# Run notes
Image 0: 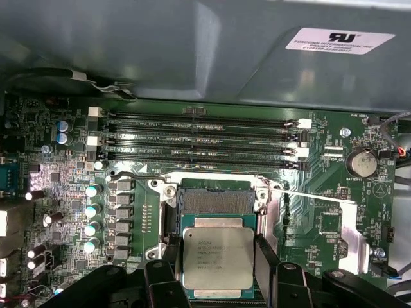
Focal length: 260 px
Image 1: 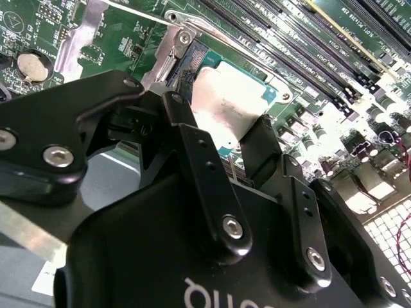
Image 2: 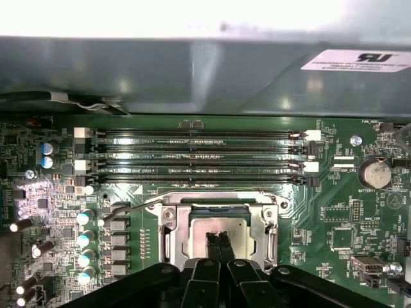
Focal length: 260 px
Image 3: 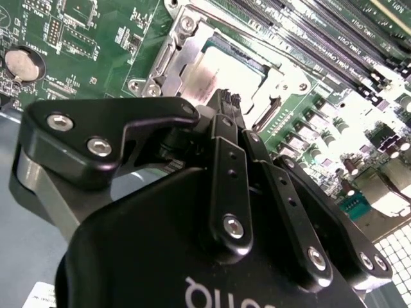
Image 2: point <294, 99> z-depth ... 126 mm
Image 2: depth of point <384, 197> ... 188 mm
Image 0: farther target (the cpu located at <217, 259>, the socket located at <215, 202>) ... The socket
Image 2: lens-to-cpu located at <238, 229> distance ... 176 mm
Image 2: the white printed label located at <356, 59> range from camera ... 69 mm
